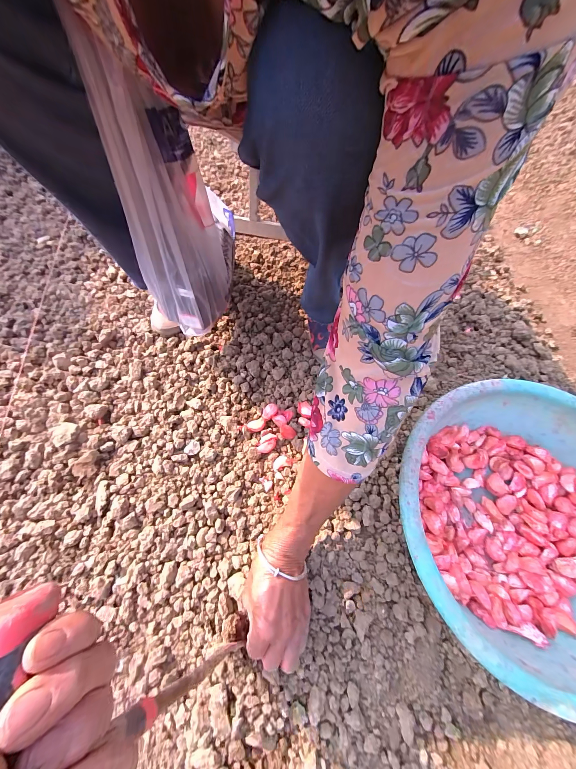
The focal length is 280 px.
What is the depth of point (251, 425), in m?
0.436
